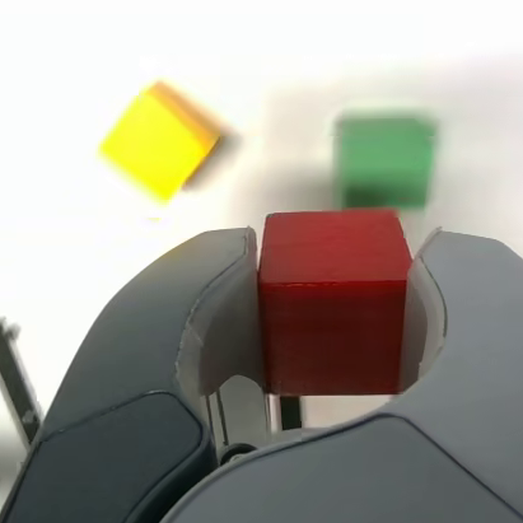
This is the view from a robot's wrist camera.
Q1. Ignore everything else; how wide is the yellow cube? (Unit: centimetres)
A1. about 4.0 cm

